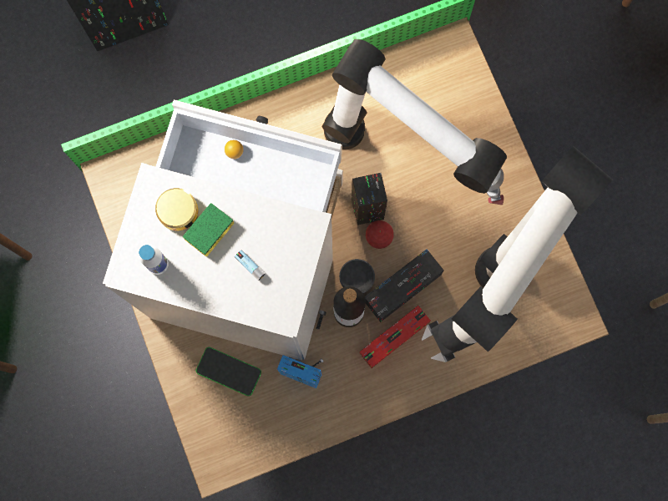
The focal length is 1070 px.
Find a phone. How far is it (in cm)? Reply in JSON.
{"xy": [228, 371], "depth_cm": 267.9}
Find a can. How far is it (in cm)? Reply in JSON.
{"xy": [176, 209], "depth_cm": 218.8}
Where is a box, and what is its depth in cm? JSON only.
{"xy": [368, 198], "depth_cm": 255.2}
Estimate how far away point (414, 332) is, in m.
2.663
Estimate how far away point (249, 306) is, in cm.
218.5
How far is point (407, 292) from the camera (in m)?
2.650
